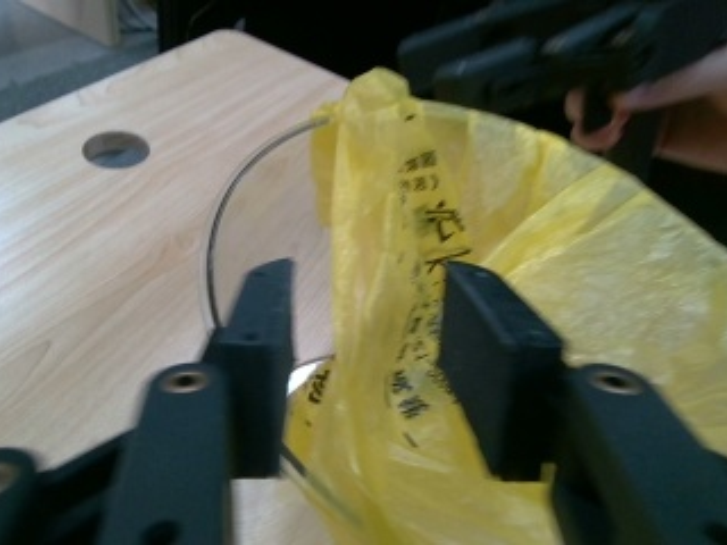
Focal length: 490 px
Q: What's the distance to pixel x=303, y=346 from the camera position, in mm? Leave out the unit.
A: 293
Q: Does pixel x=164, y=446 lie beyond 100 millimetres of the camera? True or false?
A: false
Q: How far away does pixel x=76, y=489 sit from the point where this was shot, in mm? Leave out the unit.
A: 60
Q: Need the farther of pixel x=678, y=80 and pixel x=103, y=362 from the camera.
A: pixel x=103, y=362
